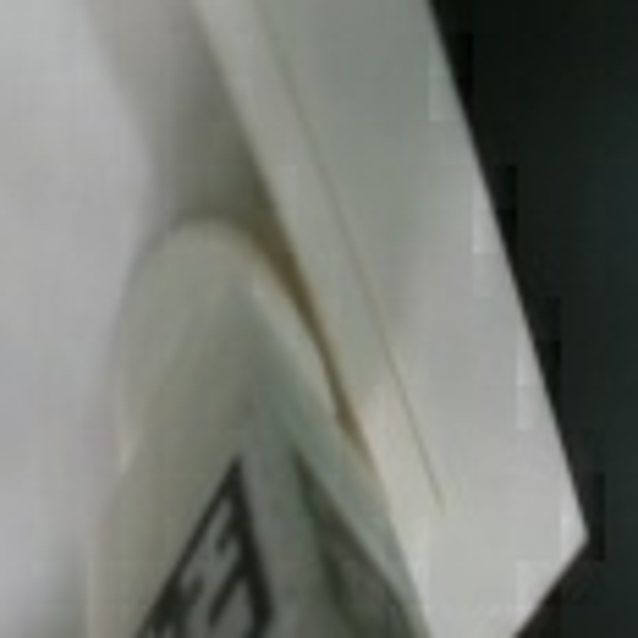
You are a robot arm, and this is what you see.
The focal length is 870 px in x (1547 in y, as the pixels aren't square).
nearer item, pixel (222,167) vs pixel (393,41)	pixel (393,41)
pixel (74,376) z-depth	15.2 cm
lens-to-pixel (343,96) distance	12.9 cm
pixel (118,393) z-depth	14.8 cm
